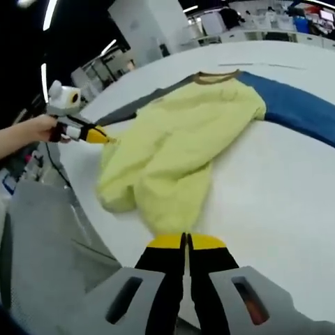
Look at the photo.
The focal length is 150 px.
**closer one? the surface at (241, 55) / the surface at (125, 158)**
The surface at (125, 158)

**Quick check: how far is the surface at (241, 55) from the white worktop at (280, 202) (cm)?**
58.9 centimetres

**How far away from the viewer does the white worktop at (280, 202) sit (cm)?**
11.1 centimetres

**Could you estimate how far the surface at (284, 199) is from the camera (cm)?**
11.0 centimetres

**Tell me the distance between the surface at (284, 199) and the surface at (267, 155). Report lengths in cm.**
5.8 centimetres

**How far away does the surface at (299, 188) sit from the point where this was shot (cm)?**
10.5 centimetres

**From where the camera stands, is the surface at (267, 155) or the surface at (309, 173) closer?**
The surface at (309, 173)

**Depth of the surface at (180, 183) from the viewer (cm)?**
16.8 centimetres

